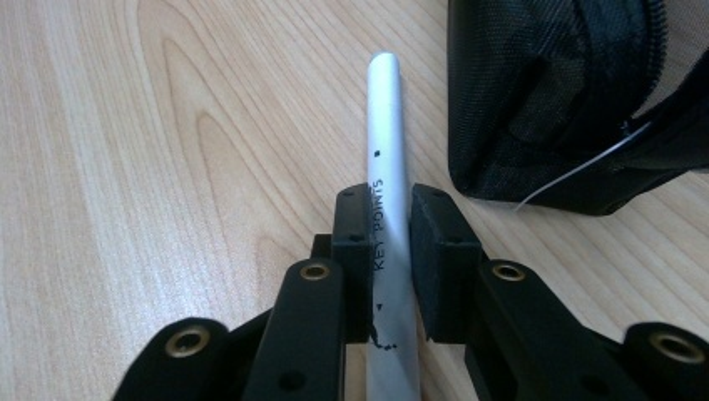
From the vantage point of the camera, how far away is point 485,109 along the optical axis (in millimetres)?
89

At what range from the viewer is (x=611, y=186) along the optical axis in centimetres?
9.4

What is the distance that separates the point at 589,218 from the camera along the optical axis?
4.57 inches

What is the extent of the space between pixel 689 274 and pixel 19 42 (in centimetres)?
26.8

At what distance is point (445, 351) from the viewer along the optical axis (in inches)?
3.21

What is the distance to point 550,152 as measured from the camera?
3.40 inches

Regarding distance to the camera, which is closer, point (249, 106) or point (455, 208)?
point (455, 208)

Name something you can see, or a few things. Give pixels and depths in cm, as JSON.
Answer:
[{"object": "pen", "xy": [387, 126], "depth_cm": 11.7}, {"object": "pouch", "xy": [544, 101], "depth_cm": 7.7}]

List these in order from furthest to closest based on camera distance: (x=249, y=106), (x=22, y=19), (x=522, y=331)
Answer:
(x=22, y=19) > (x=249, y=106) > (x=522, y=331)

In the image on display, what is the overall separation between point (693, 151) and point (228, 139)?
12.7 centimetres

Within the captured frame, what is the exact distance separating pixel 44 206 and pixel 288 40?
0.11m

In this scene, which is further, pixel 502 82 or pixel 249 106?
pixel 249 106

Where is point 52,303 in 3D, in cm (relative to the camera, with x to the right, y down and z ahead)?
(-8.8, 3.0, 10.6)

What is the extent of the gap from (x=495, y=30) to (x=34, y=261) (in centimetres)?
14.5

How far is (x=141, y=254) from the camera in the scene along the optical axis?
0.368 feet

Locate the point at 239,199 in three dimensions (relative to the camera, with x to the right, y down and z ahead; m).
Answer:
(-0.038, 0.000, 0.121)

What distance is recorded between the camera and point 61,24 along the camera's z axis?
165 mm

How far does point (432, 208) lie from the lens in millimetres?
86
